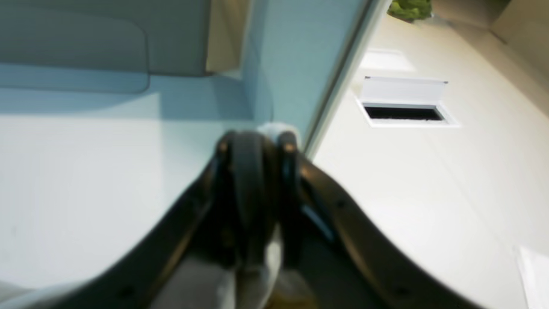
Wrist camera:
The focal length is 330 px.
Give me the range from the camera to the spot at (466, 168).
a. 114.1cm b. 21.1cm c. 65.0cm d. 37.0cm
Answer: c
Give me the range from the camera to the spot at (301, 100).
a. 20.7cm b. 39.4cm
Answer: b
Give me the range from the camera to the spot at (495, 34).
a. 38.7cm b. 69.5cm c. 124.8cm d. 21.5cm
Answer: c
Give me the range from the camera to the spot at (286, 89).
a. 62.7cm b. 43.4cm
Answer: b
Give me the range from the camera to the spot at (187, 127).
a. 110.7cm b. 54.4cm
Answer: b
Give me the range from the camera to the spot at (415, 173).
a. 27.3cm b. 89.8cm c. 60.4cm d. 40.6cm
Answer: c
